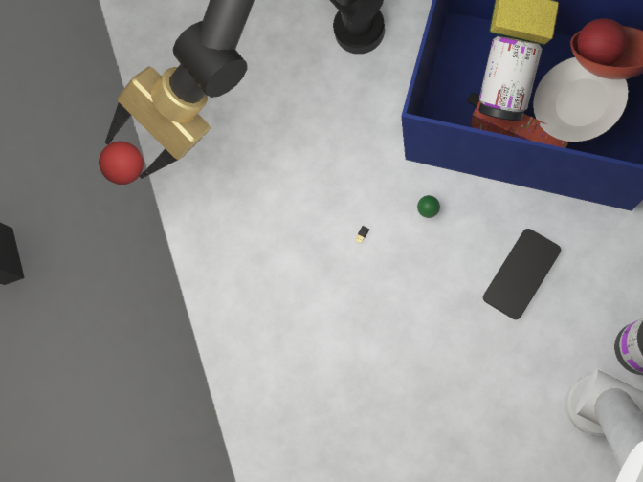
[request] Looking at this photo, what's the depth of the plate @ (578,102)?
[reply] About 136 cm from the camera.
[request] Looking at this photo, what's the depth of the jar @ (509,78)?
[reply] About 129 cm from the camera.
[request] Looking at this photo, what's the depth of the ball @ (428,207)?
[reply] About 142 cm from the camera.
[request] Looking at this photo, what's the depth of the surface at (566,188)?
[reply] About 139 cm from the camera.
